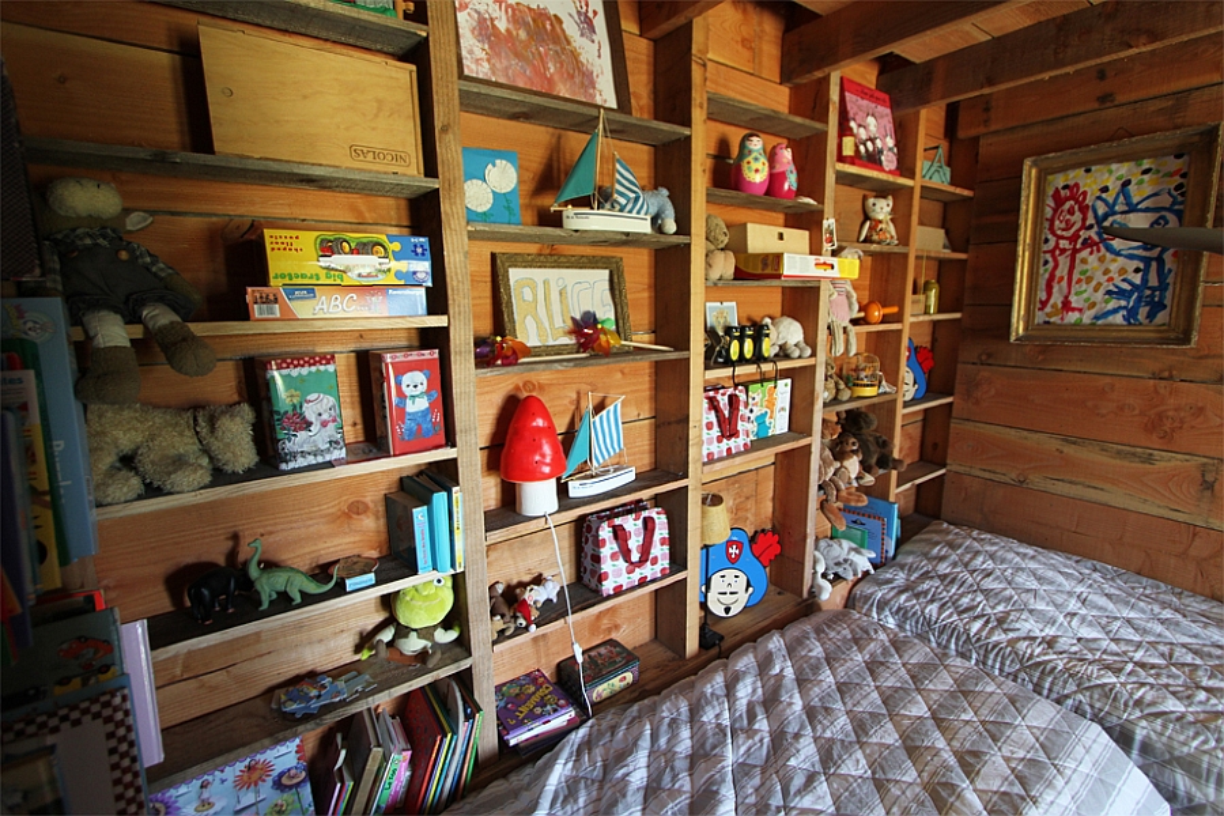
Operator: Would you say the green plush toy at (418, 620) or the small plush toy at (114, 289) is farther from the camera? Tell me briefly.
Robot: That would be the green plush toy.
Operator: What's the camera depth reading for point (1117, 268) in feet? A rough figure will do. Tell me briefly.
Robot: About 7 feet from the camera.
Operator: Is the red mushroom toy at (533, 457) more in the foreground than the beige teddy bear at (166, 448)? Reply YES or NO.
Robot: NO
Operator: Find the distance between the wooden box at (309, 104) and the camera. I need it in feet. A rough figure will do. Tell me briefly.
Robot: About 4 feet.
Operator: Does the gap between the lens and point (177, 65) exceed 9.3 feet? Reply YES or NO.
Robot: NO
